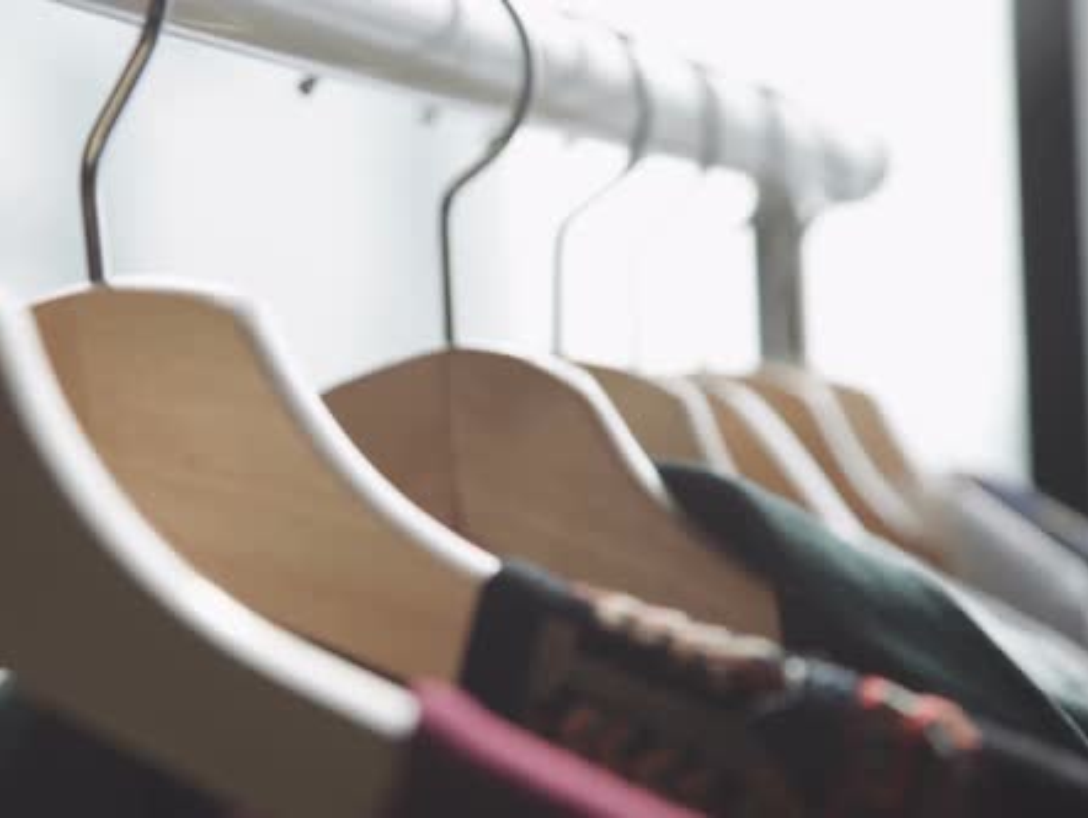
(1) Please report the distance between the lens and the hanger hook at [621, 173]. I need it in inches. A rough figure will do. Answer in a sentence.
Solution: The hanger hook at [621, 173] is at a depth of 22 inches.
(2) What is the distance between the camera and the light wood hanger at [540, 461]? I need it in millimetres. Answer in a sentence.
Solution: From the viewpoint of this photo, the light wood hanger at [540, 461] is 467 millimetres away.
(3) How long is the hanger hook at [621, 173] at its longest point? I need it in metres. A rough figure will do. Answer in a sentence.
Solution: Physically, the hanger hook at [621, 173] is about 0.08 metres in length.
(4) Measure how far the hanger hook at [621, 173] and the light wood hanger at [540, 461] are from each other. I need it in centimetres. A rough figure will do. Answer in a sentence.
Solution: Going straight from the hanger hook at [621, 173] to the light wood hanger at [540, 461] covers 13 centimetres.
